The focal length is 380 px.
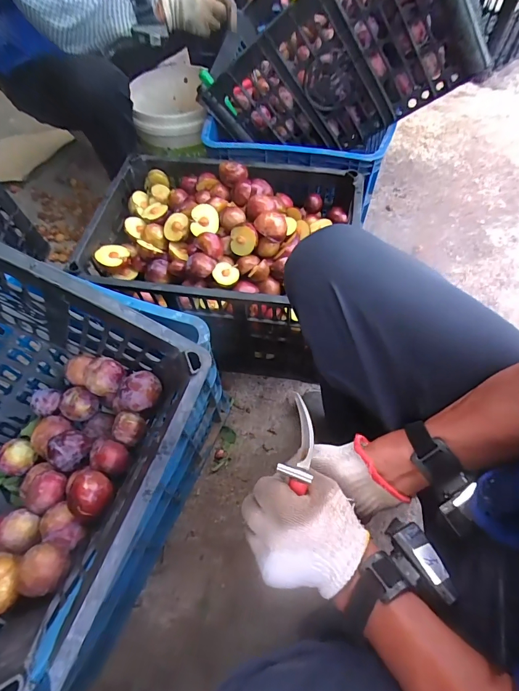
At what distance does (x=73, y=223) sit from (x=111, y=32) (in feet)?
1.73

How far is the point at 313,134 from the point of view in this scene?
2.717 ft

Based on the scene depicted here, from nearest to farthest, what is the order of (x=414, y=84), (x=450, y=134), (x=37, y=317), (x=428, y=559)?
(x=428, y=559) → (x=37, y=317) → (x=414, y=84) → (x=450, y=134)

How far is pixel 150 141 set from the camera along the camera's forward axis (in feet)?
3.17

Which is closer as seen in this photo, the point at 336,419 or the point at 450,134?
the point at 336,419

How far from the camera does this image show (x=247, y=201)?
0.73 metres

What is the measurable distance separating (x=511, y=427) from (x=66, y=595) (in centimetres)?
45.1

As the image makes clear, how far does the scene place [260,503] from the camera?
1.160ft

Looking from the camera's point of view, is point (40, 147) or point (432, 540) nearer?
point (432, 540)

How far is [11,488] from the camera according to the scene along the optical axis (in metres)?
0.53

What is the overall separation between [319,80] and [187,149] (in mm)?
386

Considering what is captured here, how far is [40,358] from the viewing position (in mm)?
582

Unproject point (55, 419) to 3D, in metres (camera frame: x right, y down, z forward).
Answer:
(-0.286, 0.104, 0.526)

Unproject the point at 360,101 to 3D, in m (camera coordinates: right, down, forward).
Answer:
(0.202, -0.486, 0.749)

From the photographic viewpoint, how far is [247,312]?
0.66 m

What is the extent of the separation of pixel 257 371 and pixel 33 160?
3.499 feet

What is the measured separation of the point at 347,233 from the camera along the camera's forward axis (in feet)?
1.37

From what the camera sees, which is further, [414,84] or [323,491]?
[414,84]

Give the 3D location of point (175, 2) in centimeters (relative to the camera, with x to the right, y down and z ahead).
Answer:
(-16.5, -68.0, 74.5)

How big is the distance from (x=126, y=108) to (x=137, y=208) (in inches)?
8.11

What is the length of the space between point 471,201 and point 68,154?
121.0 cm

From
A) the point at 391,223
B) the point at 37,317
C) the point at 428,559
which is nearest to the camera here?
the point at 428,559

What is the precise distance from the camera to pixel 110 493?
0.44 metres
